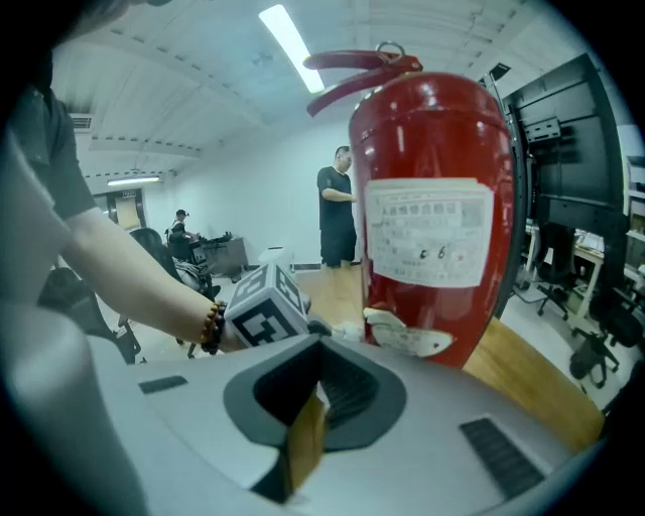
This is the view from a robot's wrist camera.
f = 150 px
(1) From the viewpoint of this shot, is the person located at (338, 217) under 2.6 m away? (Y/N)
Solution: Y
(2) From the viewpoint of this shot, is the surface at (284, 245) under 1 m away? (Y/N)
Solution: N
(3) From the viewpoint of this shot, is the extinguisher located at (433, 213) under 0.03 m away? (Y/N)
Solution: N
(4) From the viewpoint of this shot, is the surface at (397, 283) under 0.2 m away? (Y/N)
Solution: Y
